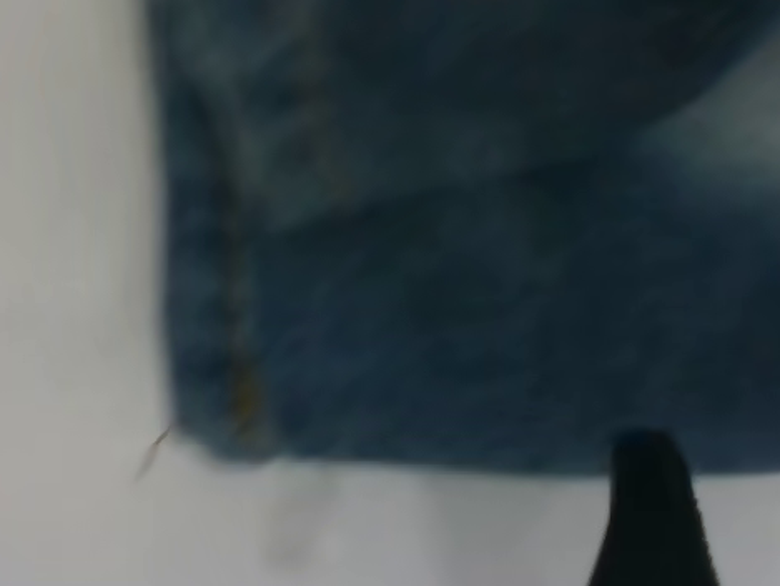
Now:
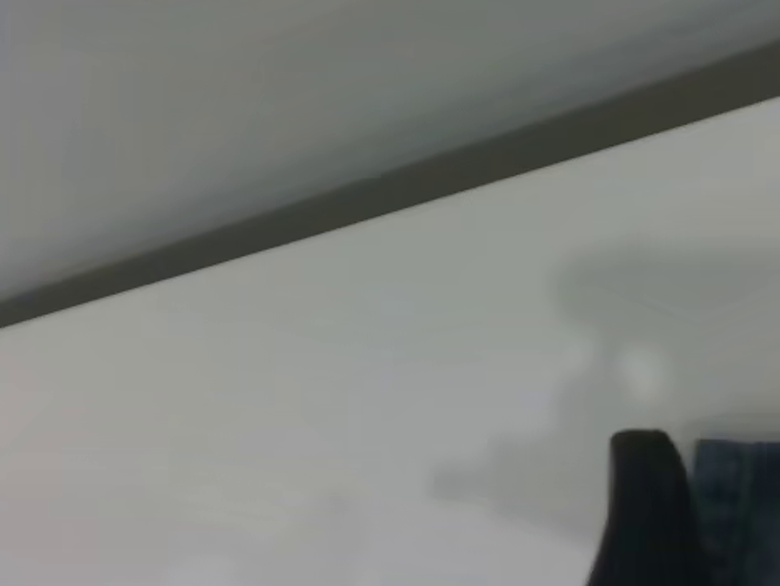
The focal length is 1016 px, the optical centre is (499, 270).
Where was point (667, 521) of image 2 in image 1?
on the gripper
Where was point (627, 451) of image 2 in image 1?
on the gripper
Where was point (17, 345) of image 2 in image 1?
out of view
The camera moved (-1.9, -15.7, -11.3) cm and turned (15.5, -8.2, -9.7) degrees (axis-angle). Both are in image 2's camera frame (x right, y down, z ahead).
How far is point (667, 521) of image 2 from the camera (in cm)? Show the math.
In image 1: it moves with the camera, so can't triangulate
Depth ≈ 10.2 cm
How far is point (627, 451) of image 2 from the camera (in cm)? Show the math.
In image 1: it moves with the camera, so can't triangulate
Depth ≈ 11.9 cm
